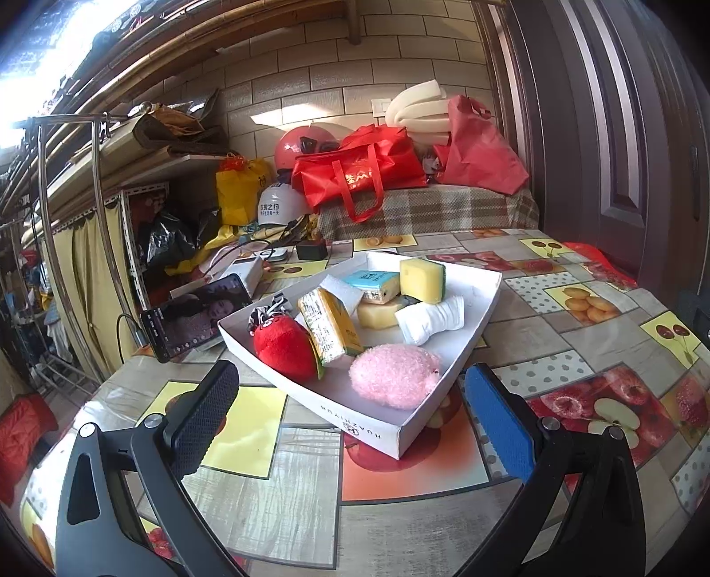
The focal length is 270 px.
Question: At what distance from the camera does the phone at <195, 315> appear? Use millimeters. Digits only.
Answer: 320

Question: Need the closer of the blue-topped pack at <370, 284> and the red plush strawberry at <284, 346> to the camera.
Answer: red plush strawberry

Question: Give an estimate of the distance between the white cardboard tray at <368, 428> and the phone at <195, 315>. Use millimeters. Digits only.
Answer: 275

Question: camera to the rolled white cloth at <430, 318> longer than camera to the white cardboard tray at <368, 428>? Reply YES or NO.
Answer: YES.

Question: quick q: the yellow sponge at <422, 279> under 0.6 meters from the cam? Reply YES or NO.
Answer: YES.

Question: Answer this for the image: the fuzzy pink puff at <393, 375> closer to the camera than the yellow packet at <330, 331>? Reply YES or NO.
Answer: YES.

